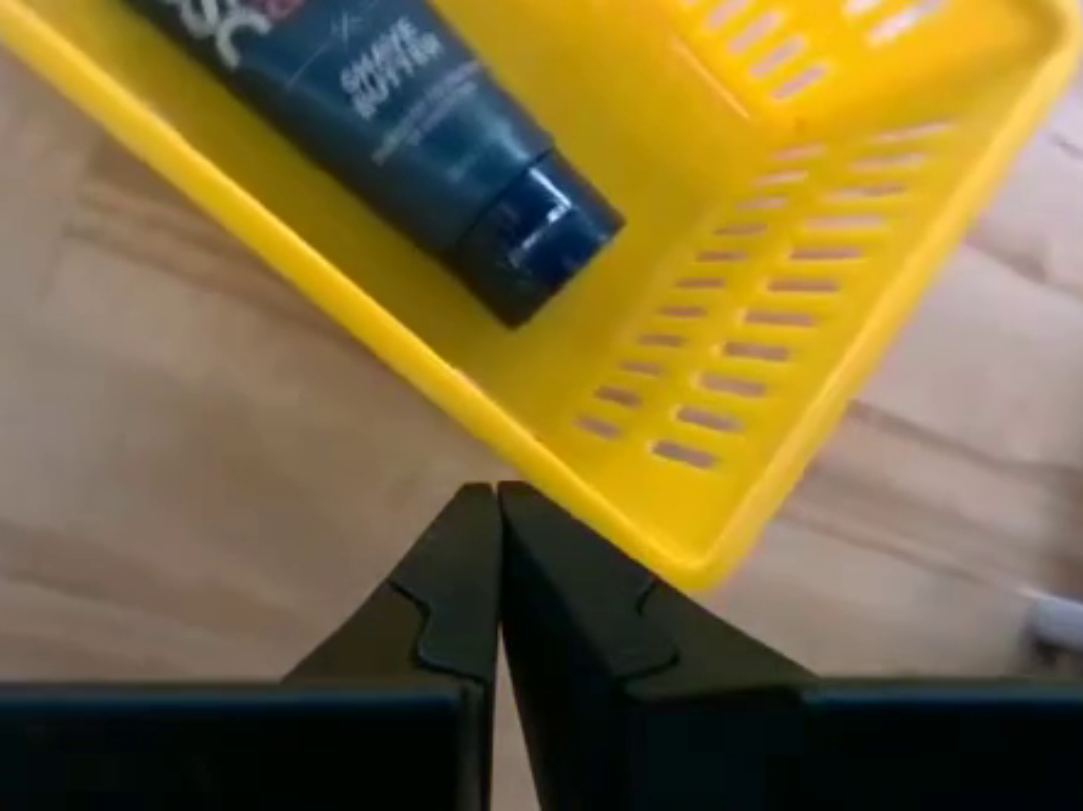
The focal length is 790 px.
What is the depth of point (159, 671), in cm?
14.7
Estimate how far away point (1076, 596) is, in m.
0.202
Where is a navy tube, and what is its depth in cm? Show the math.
Location: (370, 69)
Endpoints: (301, 151), (426, 2)
Span in pixels = √((426 - 301)² + (151 - 2)²) = 194 px
True span ≈ 3.4 cm
Depth = focal length · true span / span in pixels = 790 · 3.4 / 194 = 13.8 cm
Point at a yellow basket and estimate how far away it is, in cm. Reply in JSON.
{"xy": [780, 280], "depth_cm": 13.9}
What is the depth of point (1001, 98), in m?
0.127
